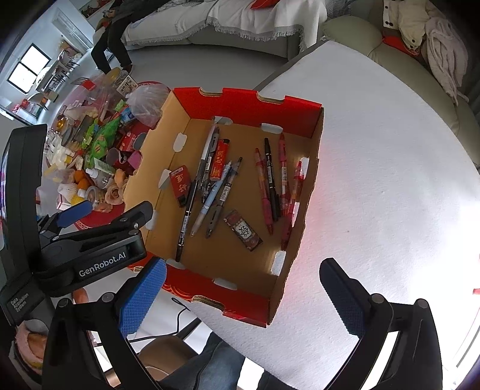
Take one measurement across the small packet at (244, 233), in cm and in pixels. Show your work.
True span ≈ 6.6 cm
Edge pixels: (228, 213), (256, 247)
Apparent span = √((256 - 228)² + (247 - 213)²) = 44 px
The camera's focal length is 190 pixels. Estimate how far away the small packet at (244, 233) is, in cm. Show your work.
Distance from the camera = focal length × true span / apparent span = 190 × 6.6 / 44 = 28.5 cm
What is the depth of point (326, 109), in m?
0.299
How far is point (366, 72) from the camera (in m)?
0.301
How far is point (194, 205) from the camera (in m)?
0.301
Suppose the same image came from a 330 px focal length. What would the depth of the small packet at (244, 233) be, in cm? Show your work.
Distance from the camera = focal length × true span / apparent span = 330 × 6.6 / 44 = 49.5 cm
